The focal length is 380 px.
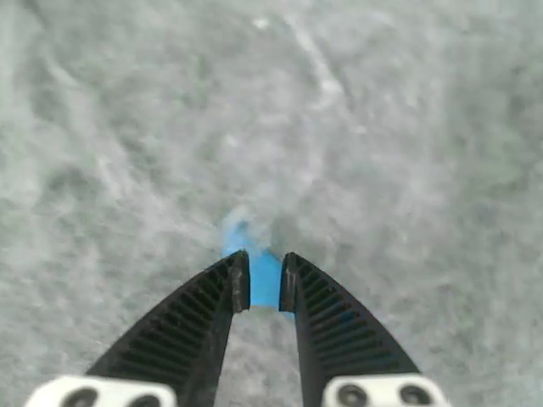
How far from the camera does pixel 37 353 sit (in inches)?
6.18

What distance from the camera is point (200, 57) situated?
11.2cm

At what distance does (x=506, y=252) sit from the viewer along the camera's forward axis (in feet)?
0.484

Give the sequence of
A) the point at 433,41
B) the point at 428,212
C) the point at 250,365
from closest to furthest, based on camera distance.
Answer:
the point at 433,41 < the point at 428,212 < the point at 250,365

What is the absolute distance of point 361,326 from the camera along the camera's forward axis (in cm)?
9.6

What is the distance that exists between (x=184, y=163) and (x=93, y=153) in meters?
0.028

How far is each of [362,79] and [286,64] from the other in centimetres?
2.4

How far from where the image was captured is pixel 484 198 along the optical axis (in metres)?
0.137

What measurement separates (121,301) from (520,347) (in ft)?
0.561

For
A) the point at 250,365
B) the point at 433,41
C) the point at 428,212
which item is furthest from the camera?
the point at 250,365

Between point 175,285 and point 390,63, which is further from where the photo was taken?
point 175,285

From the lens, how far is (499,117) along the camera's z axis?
0.125 metres

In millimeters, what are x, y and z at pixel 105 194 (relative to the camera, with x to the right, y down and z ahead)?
(-58, -3, 129)

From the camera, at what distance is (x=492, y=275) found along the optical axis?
0.152m

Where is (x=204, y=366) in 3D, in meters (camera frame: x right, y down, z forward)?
(-0.017, 0.037, 0.088)

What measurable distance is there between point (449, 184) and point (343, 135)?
1.68 inches

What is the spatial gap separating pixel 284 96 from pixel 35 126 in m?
0.077

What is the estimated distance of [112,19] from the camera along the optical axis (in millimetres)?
107

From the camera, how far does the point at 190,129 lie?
0.397 feet

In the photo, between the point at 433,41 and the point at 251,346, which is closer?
the point at 433,41

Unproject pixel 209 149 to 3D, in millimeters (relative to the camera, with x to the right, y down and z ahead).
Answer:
(-22, -18, 124)

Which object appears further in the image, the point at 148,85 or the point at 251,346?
the point at 251,346

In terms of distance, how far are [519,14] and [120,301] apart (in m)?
0.165
